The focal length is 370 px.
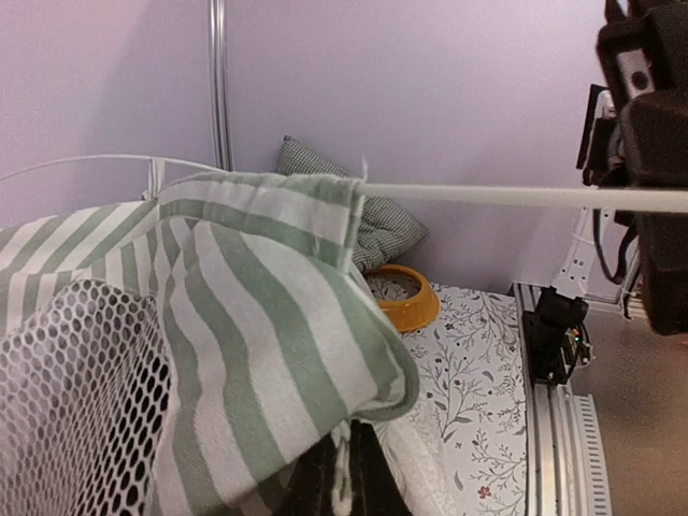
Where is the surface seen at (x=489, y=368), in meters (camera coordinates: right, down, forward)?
(0.255, 0.197, 0.572)

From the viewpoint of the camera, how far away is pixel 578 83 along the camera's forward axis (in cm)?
56.5

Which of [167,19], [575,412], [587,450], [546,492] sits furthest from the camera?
[167,19]

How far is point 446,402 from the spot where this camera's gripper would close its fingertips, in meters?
0.481

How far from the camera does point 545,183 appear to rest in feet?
2.242

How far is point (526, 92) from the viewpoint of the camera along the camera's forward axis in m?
0.616

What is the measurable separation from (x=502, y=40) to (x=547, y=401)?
66.0cm

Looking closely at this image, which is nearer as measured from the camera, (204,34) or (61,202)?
(61,202)

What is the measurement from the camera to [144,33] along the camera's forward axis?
1.781 ft

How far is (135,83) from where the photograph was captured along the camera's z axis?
56.4 centimetres

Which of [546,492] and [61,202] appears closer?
[546,492]

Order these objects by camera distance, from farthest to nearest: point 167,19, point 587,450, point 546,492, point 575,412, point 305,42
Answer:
point 305,42
point 167,19
point 575,412
point 587,450
point 546,492

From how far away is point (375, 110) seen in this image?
2.396 feet

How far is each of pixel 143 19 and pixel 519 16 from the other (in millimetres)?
720

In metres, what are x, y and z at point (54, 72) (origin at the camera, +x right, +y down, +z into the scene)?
(-0.438, -0.276, 0.394)

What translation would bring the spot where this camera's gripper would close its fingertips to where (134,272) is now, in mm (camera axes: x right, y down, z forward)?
(-139, -39, 128)

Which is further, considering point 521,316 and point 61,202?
point 521,316

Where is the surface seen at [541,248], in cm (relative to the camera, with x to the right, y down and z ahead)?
(45.8, -1.0, 75.3)

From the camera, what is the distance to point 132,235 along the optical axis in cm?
23.7

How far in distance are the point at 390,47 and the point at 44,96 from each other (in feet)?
2.081

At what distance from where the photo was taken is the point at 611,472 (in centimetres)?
35.9

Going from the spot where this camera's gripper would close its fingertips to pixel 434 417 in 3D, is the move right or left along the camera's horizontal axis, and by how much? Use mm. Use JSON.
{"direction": "right", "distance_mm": 137}

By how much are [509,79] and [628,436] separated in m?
0.679

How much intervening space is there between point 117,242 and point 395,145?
2.061 feet

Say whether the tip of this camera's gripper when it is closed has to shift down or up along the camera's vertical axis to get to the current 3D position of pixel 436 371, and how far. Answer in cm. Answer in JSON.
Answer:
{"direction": "down", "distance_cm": 14.4}

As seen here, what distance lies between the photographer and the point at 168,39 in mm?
606

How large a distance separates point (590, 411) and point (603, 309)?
1.115 ft
